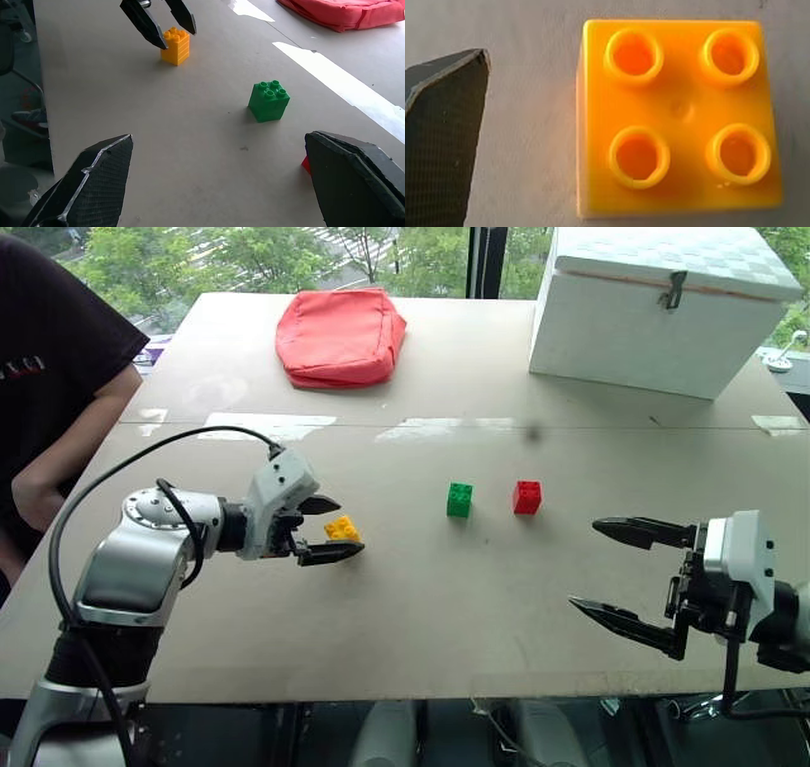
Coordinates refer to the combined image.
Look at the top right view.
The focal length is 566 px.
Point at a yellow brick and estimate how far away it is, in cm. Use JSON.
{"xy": [676, 116], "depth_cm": 9.6}
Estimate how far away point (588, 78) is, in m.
0.096
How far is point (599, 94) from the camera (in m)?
0.095
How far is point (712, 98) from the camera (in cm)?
9.8
